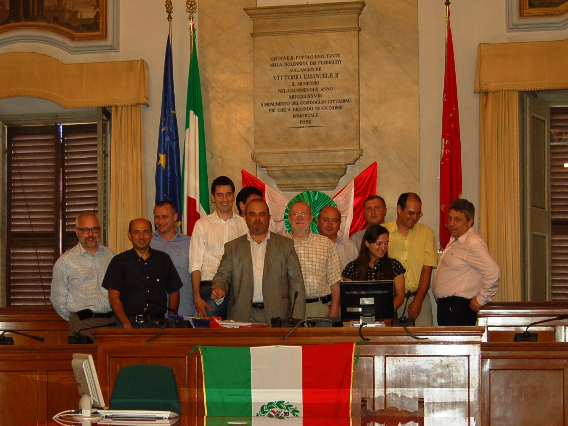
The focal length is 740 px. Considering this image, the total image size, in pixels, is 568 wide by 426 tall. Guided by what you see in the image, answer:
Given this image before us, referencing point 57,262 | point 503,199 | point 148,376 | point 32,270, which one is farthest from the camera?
point 32,270

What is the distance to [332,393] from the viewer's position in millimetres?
4208

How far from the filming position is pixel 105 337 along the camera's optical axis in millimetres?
4607

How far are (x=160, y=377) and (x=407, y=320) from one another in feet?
5.06

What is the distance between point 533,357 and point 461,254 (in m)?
1.03

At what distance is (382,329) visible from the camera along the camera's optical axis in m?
4.38

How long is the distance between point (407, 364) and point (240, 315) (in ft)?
4.27

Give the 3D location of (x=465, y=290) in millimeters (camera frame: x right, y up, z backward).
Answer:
(1284, -550, -5249)

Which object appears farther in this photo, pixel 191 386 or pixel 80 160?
pixel 80 160

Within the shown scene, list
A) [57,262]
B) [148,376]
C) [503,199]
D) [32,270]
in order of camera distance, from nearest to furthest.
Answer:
[148,376] → [57,262] → [503,199] → [32,270]

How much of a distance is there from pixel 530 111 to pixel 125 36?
4.09 meters

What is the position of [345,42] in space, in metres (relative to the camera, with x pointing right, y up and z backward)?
(0.60, 1.66, -7.16)

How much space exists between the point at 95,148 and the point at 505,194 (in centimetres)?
436

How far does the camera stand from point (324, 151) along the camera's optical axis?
7.10 m

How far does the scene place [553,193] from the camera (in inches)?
295

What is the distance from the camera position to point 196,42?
24.4ft

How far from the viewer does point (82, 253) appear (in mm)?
5689

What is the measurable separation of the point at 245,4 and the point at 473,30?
2252mm

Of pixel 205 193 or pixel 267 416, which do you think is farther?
pixel 205 193

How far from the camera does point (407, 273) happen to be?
571cm

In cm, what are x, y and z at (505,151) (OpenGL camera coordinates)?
(206, 57, -690)

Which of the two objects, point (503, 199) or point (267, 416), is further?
point (503, 199)

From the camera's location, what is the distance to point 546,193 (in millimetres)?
7220
